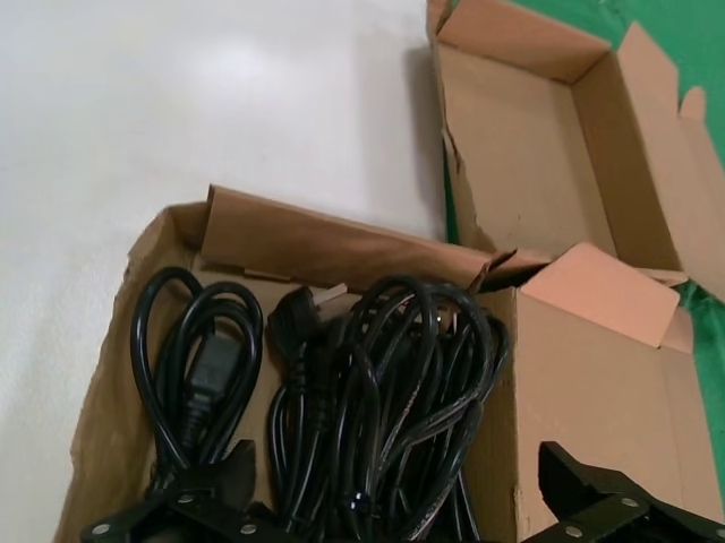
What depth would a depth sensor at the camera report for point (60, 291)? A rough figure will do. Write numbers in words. two hundred thirty-six millimetres
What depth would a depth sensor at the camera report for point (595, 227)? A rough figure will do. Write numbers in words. four hundred eight millimetres
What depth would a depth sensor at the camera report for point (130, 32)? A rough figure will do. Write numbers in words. three hundred three millimetres
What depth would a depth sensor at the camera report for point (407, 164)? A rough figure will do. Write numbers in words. three hundred fifty-two millimetres
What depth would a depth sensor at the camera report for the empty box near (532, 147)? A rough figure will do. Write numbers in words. four hundred twelve millimetres
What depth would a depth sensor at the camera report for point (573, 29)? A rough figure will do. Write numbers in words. four hundred ten millimetres
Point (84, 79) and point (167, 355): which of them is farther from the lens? point (84, 79)
